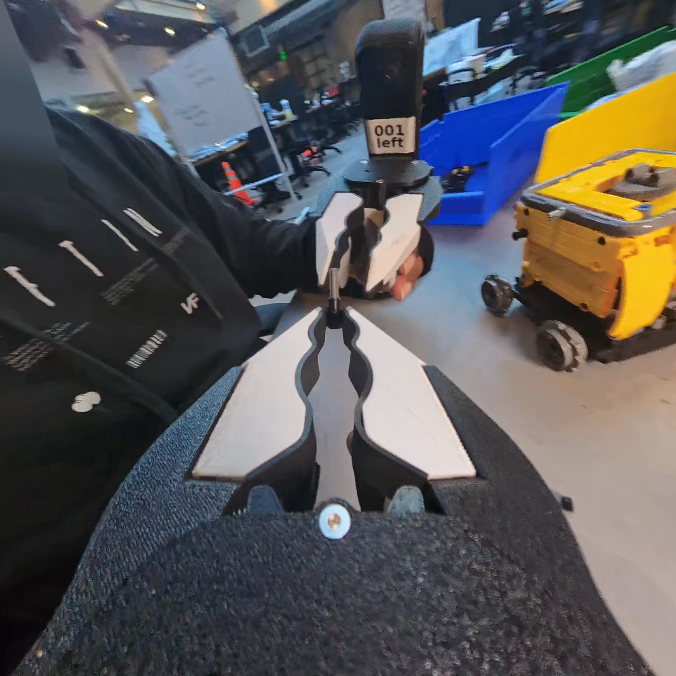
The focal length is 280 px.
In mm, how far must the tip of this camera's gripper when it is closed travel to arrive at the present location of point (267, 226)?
323

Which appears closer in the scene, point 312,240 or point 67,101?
point 312,240

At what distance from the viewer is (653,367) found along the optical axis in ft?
0.653

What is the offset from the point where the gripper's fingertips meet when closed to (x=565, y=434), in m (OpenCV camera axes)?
(0.149, 0.078, 0.034)

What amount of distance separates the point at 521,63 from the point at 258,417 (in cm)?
259.9

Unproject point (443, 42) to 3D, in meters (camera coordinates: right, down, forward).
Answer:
(0.768, -2.162, 2.072)

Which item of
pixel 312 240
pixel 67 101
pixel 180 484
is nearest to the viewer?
pixel 180 484

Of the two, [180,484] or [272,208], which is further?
[272,208]

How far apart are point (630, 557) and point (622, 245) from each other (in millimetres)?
158

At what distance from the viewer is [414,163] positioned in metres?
0.238

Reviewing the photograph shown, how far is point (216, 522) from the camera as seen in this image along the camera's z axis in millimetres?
51

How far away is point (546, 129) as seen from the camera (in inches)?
18.06

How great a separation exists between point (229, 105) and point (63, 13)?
3858mm

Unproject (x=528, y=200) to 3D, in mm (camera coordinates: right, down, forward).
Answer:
(139, -101, 207)

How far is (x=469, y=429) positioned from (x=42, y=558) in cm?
29.4

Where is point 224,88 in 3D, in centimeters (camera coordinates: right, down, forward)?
(-93.7, -205.6, 233.4)

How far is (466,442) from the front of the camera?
0.070 m

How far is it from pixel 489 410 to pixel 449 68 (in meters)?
2.352

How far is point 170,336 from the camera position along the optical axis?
275mm

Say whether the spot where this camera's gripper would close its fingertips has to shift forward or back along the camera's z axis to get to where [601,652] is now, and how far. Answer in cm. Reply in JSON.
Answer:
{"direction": "back", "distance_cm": 11.3}

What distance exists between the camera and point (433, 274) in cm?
36.9

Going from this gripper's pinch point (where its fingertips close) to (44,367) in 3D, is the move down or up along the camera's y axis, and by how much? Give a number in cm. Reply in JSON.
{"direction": "down", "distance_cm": 3.4}

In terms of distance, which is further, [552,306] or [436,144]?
[436,144]

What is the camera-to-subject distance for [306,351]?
0.101m

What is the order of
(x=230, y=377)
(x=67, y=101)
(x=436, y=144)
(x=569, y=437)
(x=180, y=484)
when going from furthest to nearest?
(x=67, y=101)
(x=436, y=144)
(x=569, y=437)
(x=230, y=377)
(x=180, y=484)

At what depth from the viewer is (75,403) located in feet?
0.676

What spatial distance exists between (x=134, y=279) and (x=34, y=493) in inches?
6.87
